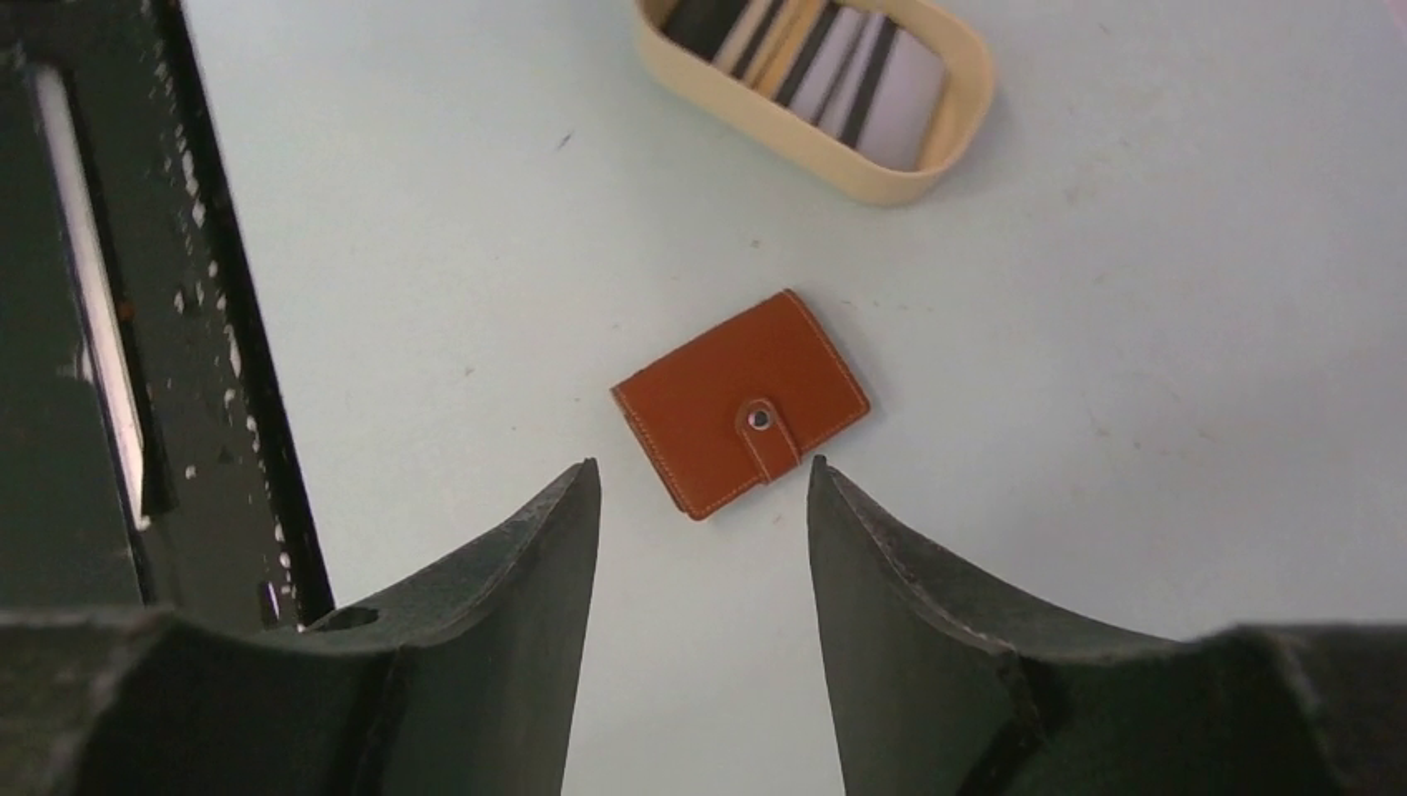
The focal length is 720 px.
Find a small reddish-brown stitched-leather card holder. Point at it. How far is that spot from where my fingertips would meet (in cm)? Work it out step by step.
Where the fingertips would meet: pixel (701, 479), depth ≈ 14.9 cm
Small reddish-brown stitched-leather card holder: pixel (749, 393), depth ≈ 34.2 cm
Ahead = object depth - fingertip depth = 34.2 - 14.9 = 19.3 cm
Right of the fingertips ≈ 2.0 cm
Down from the fingertips ≈ -1.9 cm
Total distance = √(ahead² + right² + down²) = √(19.3² + 2.0² + (-1.9)²) = 19.5 cm
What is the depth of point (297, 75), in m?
0.37
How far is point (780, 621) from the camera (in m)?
0.34
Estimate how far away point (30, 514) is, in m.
0.32
